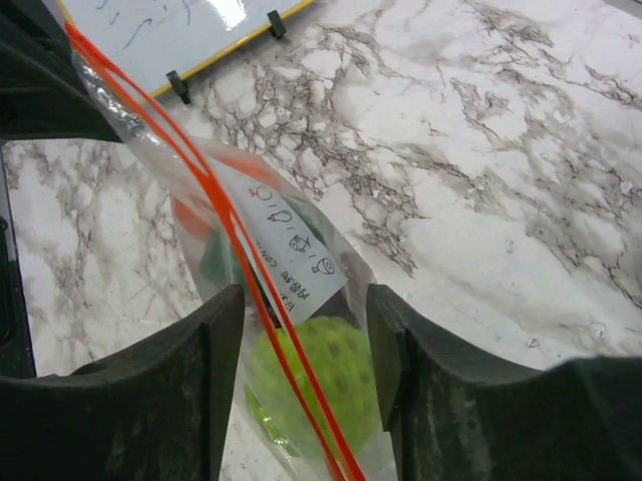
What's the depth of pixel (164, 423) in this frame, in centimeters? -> Its depth is about 7.1 cm.
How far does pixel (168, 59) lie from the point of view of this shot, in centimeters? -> The camera is 49.7 cm from pixel (168, 59).
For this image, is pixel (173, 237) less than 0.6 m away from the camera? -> Yes
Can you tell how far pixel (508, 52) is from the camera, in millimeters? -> About 402 mm.
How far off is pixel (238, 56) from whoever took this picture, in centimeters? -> The depth is 52.6 cm.
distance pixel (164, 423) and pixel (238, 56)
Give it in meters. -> About 0.542 m, straight-line.
